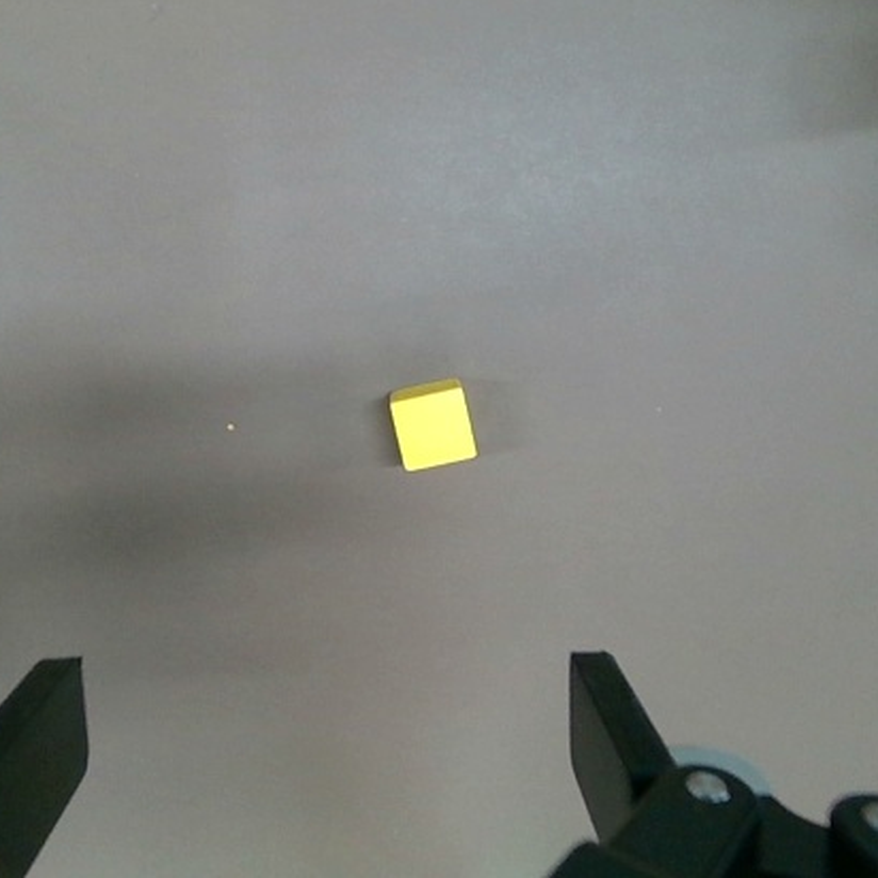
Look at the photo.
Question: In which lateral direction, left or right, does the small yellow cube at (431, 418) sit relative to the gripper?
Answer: Right.

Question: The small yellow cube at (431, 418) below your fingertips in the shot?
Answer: No.

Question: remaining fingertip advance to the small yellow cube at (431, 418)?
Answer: Looks like 38.8 cm.

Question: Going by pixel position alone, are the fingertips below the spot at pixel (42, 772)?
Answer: No.

